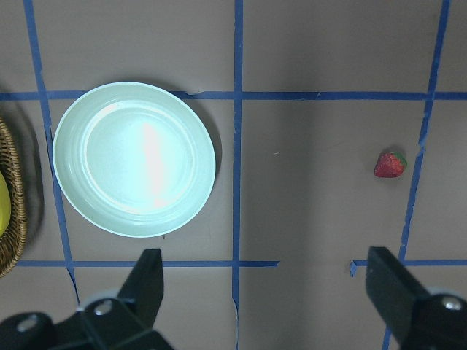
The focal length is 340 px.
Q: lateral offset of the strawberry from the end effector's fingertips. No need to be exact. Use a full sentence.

For the fingers to line up with the strawberry, the hand should shift 7 inches to the right.

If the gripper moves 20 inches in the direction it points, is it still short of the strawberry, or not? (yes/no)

no

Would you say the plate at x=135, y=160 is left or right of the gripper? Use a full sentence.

With the gripper as reference, the plate at x=135, y=160 sits to the left.

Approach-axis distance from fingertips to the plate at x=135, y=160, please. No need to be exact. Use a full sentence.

Along where the gripper points, the separation between its tips and the plate at x=135, y=160 is 11 inches.

